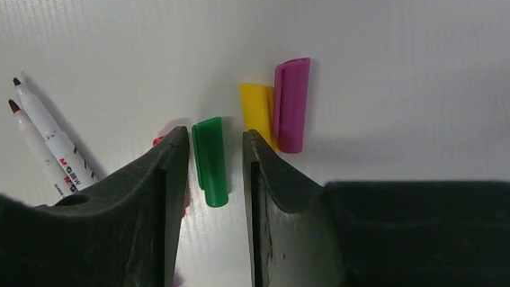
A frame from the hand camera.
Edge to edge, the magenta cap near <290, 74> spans 14 mm.
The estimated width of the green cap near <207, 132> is 13 mm.
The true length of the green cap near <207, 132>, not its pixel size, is 40 mm.
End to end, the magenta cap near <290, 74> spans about 42 mm.
